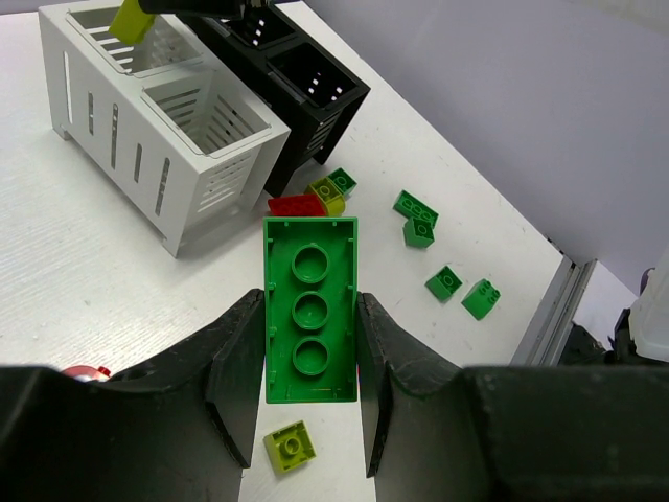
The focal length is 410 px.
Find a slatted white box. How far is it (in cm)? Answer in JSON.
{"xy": [184, 138], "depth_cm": 31.1}
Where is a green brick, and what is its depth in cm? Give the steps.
Location: (309, 251)
Edges: (310, 218), (310, 402)
Size in the image = 402 − 218 = 184 px
True size ≈ 6.3 cm
Distance = focal length × true size ÷ size in the image = 410 × 6.3 ÷ 184 = 14.0 cm
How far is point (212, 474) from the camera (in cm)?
7.7
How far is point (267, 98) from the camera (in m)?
0.411
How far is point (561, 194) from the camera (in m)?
0.706
